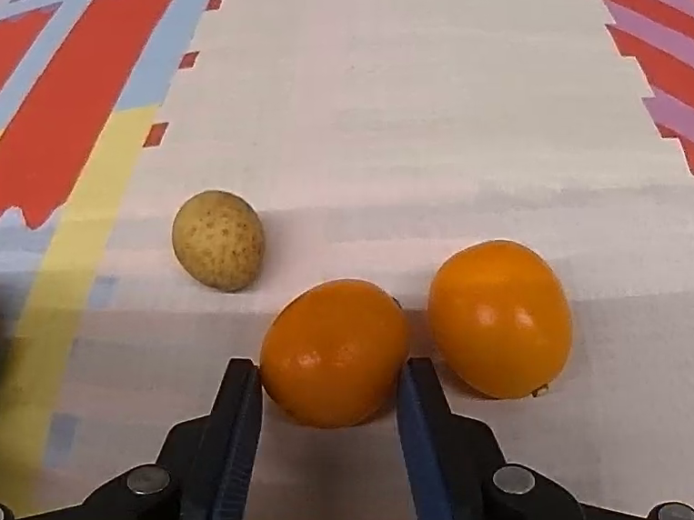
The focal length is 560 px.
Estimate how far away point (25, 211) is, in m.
0.191
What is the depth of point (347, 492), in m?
0.118
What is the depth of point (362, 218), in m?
0.166
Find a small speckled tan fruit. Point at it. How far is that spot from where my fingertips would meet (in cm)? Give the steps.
Where the fingertips would meet: pixel (333, 380), depth ≈ 12.9 cm
Small speckled tan fruit: pixel (221, 240), depth ≈ 14.4 cm
Ahead = object depth - fingertip depth = 14.4 - 12.9 = 1.5 cm
Right of the fingertips ≈ -2.9 cm
Down from the fingertips ≈ -3.3 cm
Total distance = √(ahead² + right² + down²) = √(1.5² + (-2.9)² + (-3.3)²) = 4.6 cm
